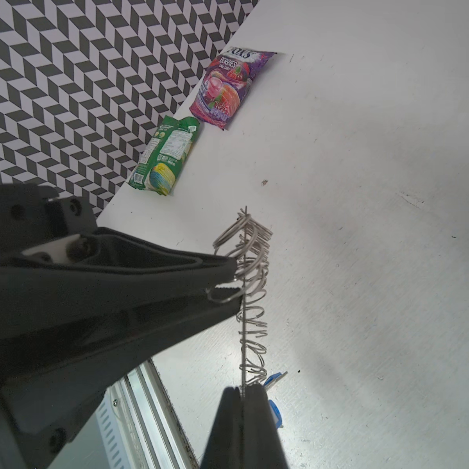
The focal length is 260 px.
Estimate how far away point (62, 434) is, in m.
0.10
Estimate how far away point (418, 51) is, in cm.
35.1
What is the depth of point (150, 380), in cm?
40.3
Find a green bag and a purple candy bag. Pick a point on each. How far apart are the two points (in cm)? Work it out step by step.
Green bag: pixel (165, 157), depth: about 51.6 cm
Purple candy bag: pixel (220, 86), depth: about 48.1 cm
Difference in the image plane: about 15.5 cm
Depth difference = 51.6 - 48.1 = 3.5 cm
Total distance = sqrt(difference in the image plane^2 + depth difference^2) = sqrt(15.5^2 + 3.5^2) = 15.9 cm
